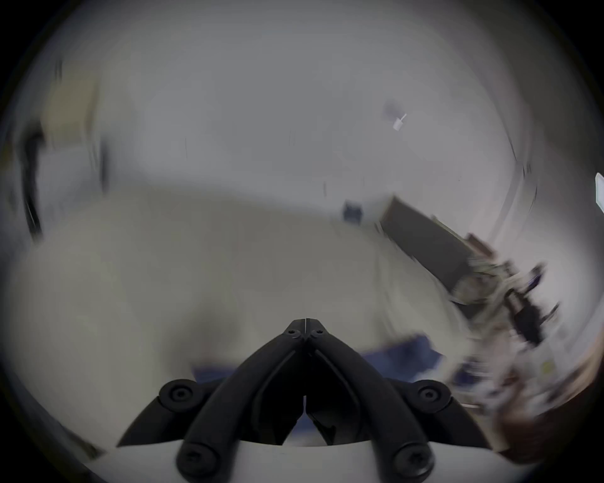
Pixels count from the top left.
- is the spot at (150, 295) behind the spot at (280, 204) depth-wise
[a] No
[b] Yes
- a
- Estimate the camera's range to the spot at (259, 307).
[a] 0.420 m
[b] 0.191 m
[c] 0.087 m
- a
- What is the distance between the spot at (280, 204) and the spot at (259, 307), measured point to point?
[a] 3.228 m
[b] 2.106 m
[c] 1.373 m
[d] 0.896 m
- d
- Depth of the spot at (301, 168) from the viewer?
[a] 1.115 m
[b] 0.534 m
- a
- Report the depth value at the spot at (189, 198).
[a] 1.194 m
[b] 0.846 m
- b
